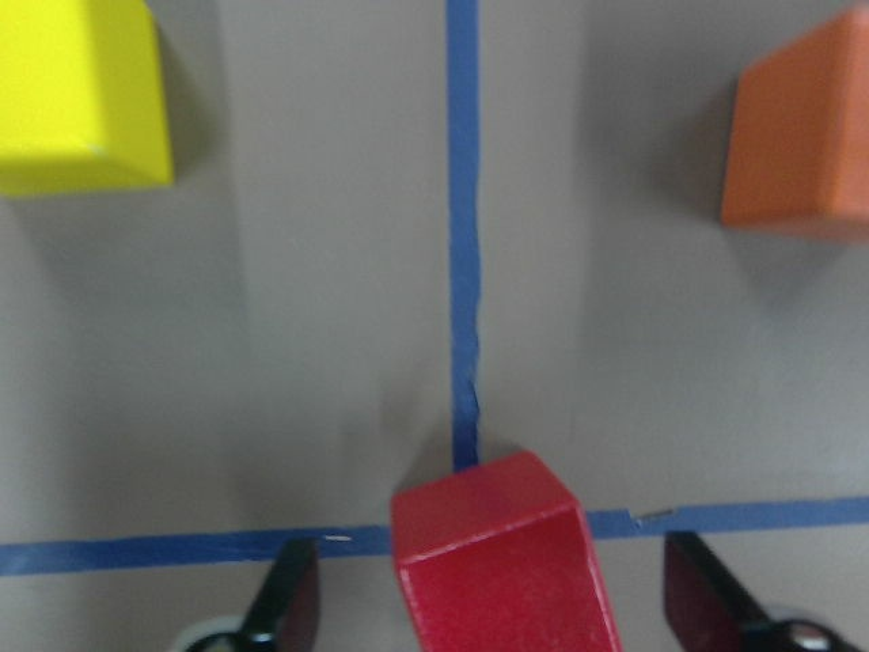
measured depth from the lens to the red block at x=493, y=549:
0.15 m.
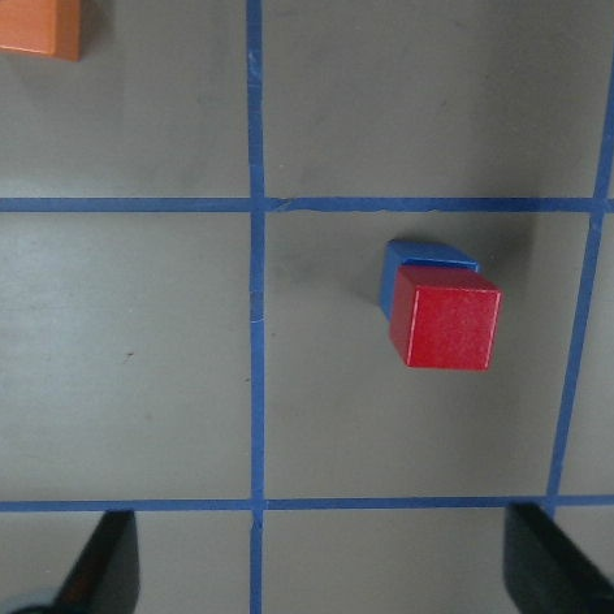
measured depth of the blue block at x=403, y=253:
0.40 m.
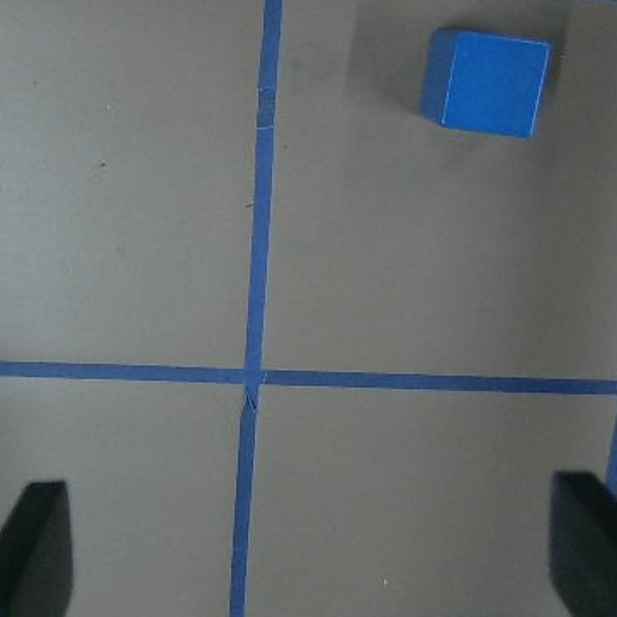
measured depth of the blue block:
0.40 m.
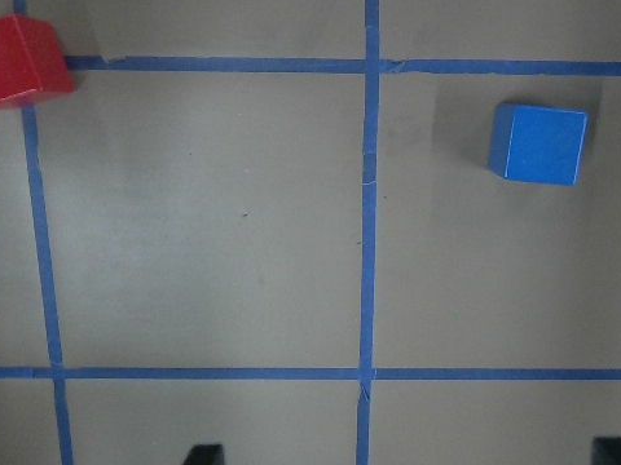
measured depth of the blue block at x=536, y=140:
0.40 m.
